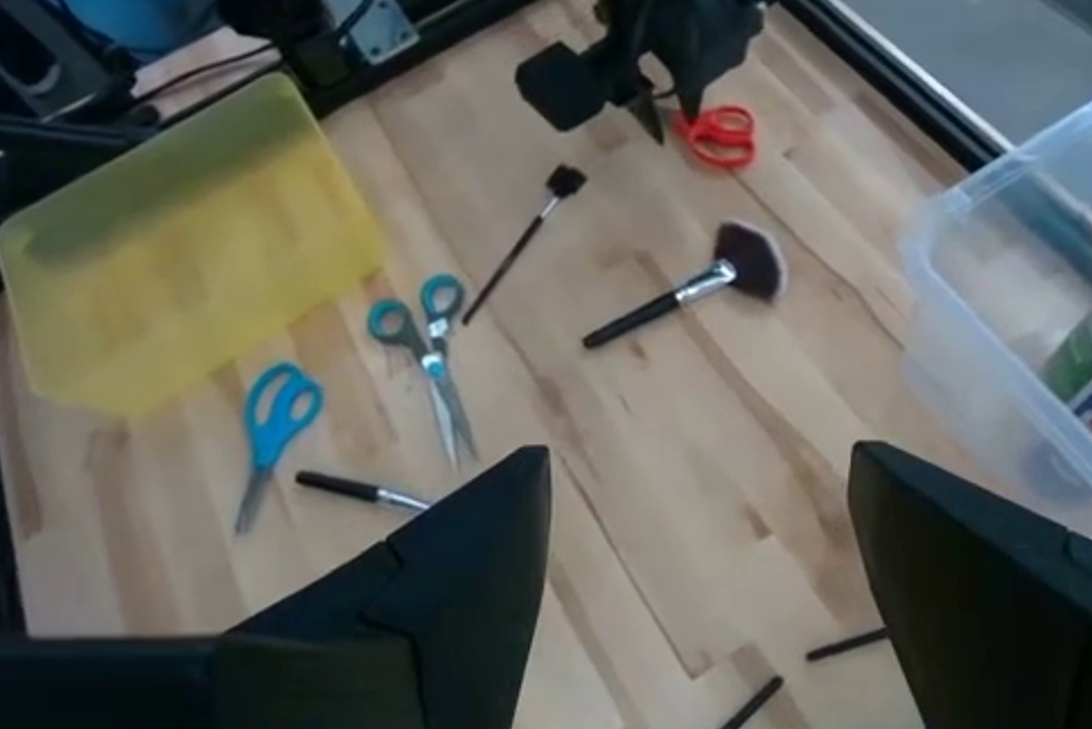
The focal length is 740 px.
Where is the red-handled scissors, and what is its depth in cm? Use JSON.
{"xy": [720, 136], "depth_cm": 57.6}
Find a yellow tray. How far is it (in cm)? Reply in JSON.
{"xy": [172, 258], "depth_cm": 60.9}
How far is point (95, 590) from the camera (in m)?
0.491
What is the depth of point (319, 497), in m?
0.497
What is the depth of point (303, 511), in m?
0.495
